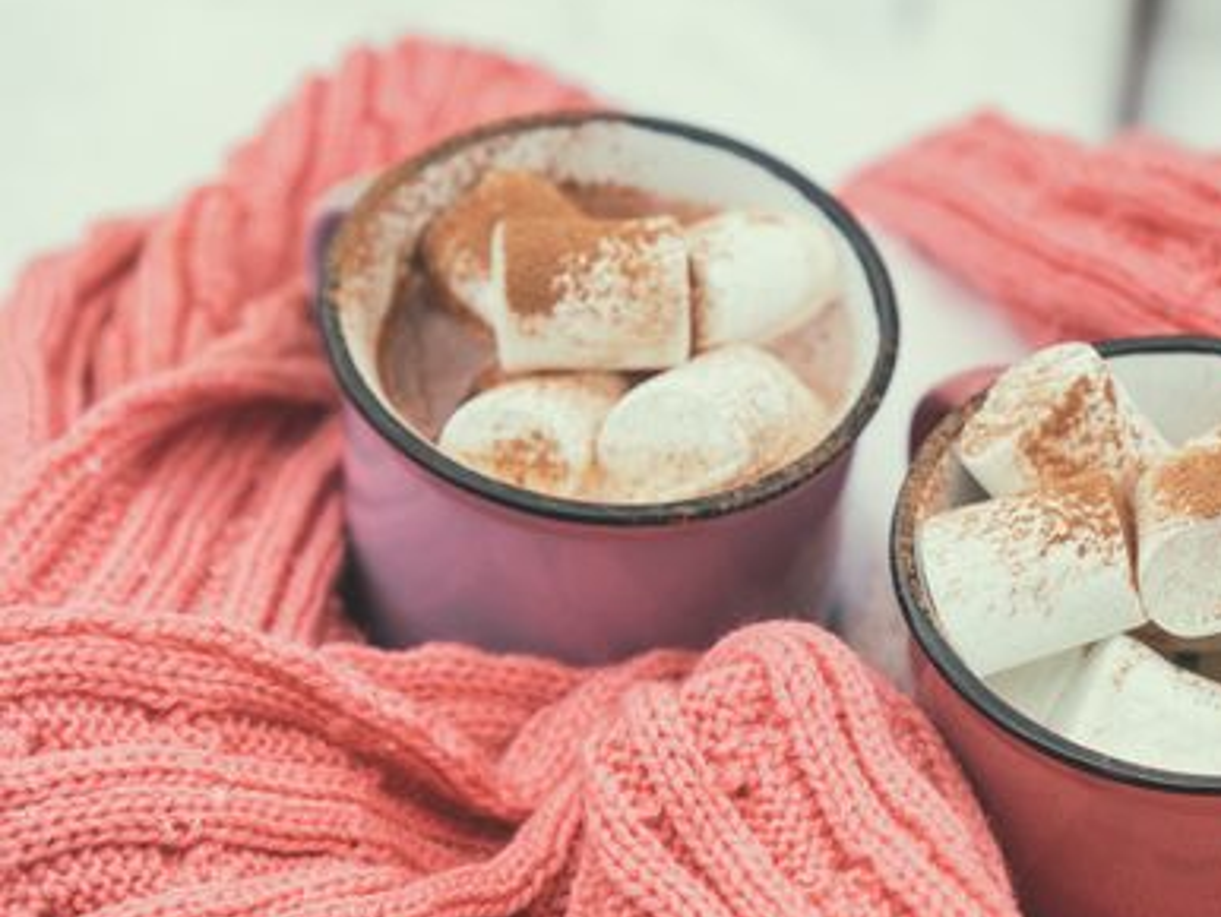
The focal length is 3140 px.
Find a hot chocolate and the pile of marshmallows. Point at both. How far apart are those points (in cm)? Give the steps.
Hot chocolate: at (618, 327), depth ≈ 46.6 cm
Pile of marshmallows: at (1178, 580), depth ≈ 42.9 cm
Gap across the image ≈ 8.7 cm
Depth gap = 46.6 - 42.9 = 3.7 cm
Total distance = √(gap across the image² + depth gap²) = √(8.7² + 3.7²) = 9.5 cm
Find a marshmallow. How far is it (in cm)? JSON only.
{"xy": [1165, 716], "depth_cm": 42.0}
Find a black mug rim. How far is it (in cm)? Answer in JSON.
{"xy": [1181, 779], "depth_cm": 40.9}
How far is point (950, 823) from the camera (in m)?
0.423
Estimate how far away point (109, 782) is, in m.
0.429
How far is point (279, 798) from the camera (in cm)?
44.1
